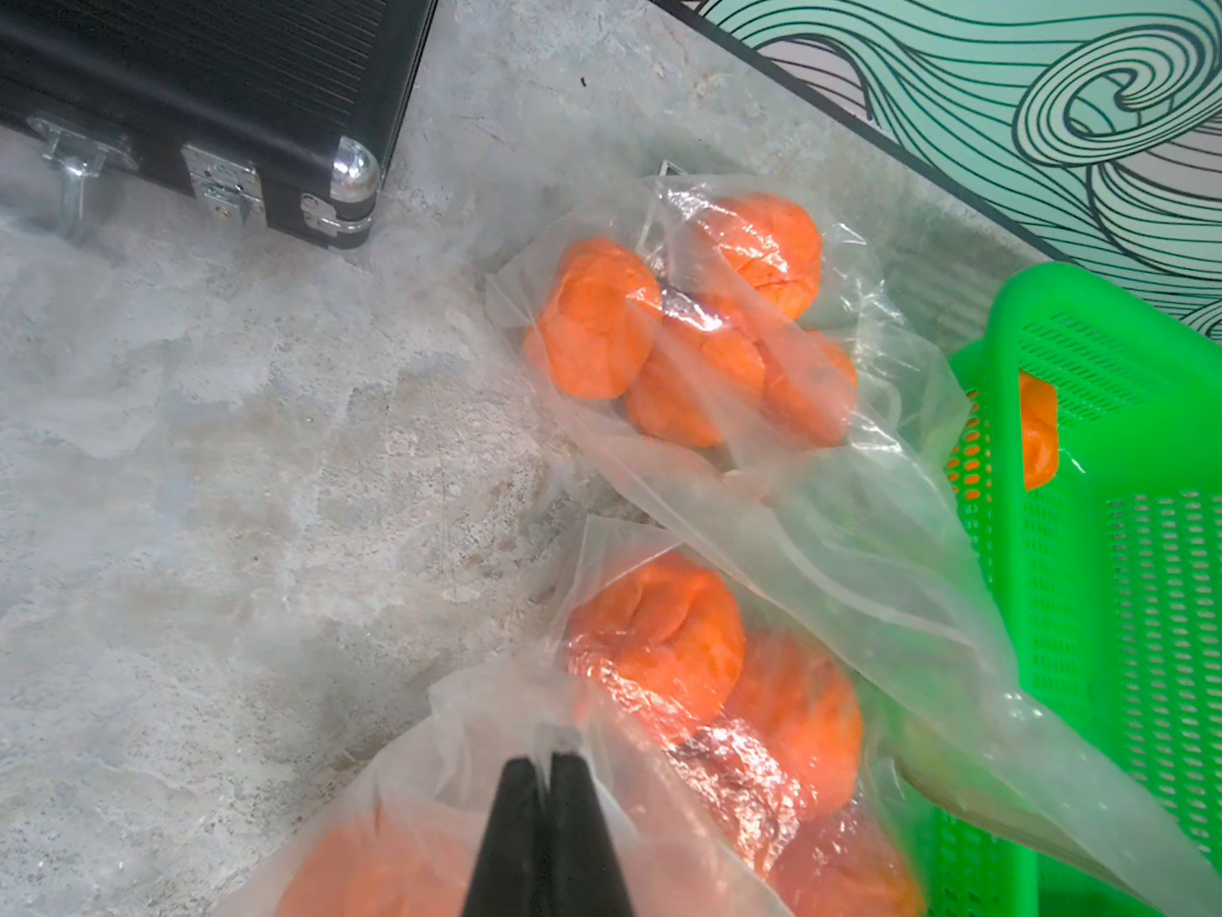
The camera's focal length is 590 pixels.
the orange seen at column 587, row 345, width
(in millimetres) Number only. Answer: 49
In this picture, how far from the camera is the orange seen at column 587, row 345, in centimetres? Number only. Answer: 24.7
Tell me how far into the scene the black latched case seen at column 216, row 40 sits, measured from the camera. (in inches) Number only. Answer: 8.1
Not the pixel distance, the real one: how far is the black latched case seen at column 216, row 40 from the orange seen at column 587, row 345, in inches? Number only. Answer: 6.6
